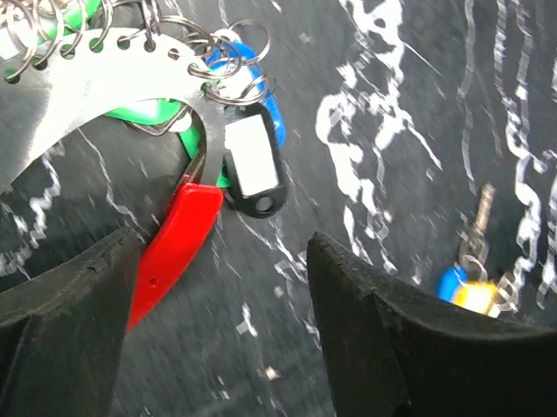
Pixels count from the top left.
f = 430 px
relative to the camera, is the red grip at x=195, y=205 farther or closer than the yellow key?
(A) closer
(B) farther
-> A
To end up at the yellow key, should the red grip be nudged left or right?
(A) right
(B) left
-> A
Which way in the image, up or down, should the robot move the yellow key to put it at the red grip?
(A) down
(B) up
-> B
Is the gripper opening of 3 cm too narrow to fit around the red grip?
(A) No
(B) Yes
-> A
